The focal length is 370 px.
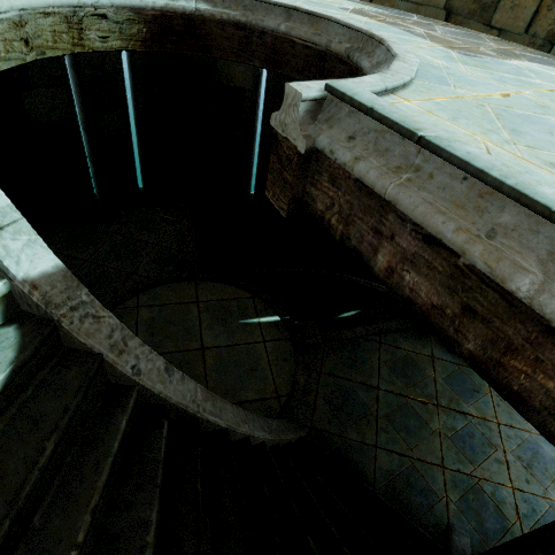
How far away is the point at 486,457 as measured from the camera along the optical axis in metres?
5.28

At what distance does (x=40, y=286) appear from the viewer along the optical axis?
213 cm

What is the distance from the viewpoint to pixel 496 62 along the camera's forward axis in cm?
339

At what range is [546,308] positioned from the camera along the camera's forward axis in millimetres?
1098

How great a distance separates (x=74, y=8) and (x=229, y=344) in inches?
183

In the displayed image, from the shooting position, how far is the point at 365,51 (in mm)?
3333

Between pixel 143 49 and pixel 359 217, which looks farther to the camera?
pixel 143 49

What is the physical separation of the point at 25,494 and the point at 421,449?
4908mm

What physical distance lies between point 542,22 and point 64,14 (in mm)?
5350

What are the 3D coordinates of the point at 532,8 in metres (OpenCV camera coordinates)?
(3.15, -3.31, 4.41)

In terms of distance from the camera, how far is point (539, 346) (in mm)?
1206

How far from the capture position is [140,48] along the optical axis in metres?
4.12

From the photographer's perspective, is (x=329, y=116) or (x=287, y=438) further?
(x=287, y=438)

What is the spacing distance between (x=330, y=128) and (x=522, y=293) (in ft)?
3.66

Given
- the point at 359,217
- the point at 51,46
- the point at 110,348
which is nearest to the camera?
the point at 359,217

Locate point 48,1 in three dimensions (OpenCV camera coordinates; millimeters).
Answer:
(-2067, -2500, 3299)

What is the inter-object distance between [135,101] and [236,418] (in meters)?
6.39

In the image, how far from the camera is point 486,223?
1.27 meters

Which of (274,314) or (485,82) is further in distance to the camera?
(274,314)

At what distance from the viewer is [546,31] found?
4.32 meters

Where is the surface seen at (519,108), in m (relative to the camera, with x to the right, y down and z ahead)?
(1.53, -1.07, 2.28)

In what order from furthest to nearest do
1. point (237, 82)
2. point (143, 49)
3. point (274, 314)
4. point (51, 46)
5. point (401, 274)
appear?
point (237, 82)
point (274, 314)
point (143, 49)
point (51, 46)
point (401, 274)

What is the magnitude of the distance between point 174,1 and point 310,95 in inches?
132
